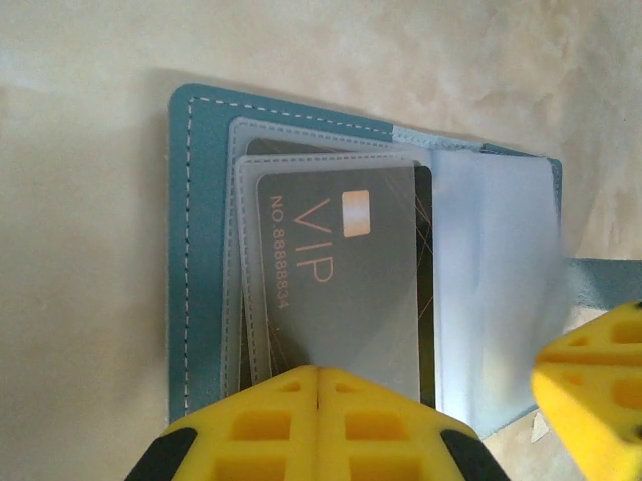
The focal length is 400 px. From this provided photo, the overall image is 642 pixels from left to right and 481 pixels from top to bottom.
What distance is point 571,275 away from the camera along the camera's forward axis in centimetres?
17.7

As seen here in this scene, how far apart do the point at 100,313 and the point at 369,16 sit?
104 mm

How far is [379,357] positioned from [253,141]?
6.8 centimetres

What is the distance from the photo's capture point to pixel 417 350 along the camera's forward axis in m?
0.122

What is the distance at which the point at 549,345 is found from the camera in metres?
0.134

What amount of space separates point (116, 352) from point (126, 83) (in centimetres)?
5.3

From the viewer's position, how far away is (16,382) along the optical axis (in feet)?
0.227

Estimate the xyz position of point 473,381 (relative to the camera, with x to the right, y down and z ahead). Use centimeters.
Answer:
(5.7, 4.9, 14.0)

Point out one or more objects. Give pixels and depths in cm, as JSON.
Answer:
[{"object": "card holder", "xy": [191, 251], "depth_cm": 8.5}]

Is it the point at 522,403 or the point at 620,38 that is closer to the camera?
the point at 522,403

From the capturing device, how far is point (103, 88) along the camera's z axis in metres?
0.076

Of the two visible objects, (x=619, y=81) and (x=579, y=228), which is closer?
(x=579, y=228)

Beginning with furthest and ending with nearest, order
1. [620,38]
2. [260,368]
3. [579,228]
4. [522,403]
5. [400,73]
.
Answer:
1. [620,38]
2. [579,228]
3. [522,403]
4. [400,73]
5. [260,368]

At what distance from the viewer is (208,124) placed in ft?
0.282

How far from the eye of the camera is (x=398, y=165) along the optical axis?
11.7 centimetres

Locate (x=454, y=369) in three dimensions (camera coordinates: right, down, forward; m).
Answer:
(0.048, 0.043, 0.134)

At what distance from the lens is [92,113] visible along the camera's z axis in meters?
0.075
